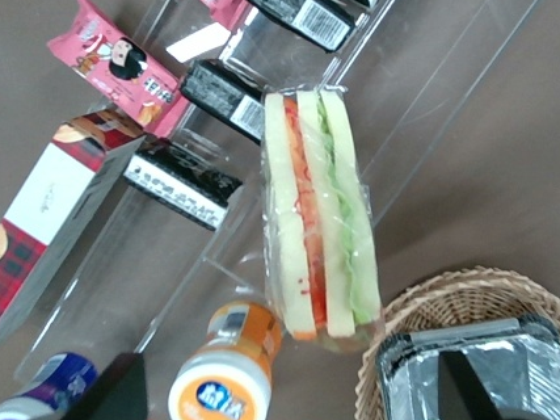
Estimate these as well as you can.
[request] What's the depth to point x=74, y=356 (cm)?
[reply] About 45.3 centimeters.
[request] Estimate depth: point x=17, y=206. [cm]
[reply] It's 40.2 centimeters away.
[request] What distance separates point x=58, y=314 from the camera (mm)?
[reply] Around 554 millimeters.
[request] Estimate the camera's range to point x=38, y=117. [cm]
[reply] 49.8 centimeters from the camera.
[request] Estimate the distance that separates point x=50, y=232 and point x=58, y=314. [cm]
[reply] They're about 18.3 centimeters apart.
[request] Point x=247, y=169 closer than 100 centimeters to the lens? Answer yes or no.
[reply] Yes
